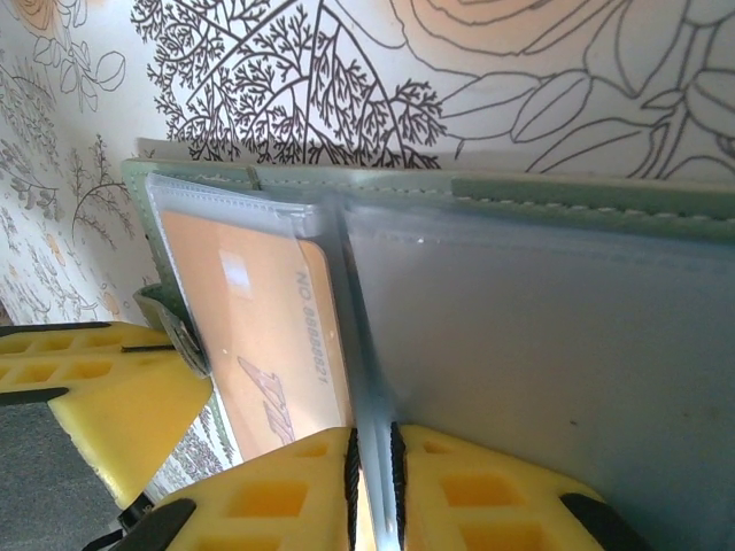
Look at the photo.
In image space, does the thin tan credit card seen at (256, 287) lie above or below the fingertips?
Above.
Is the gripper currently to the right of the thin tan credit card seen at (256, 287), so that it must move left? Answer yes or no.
Yes.
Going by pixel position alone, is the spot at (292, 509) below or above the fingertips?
Below.
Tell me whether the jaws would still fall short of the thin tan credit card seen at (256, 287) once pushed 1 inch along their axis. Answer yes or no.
No.
